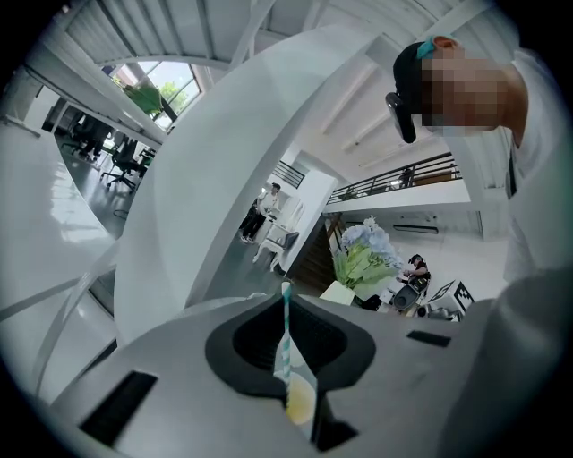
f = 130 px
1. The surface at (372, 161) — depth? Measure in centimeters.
Around 477.7 centimeters
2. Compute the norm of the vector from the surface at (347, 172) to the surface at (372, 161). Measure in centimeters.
Around 113.9 centimeters
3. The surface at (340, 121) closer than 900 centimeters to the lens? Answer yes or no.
Yes
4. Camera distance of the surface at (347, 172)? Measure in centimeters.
Around 549.5 centimeters
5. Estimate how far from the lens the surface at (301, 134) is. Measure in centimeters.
Around 525.5 centimeters
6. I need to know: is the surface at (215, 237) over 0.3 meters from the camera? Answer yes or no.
No
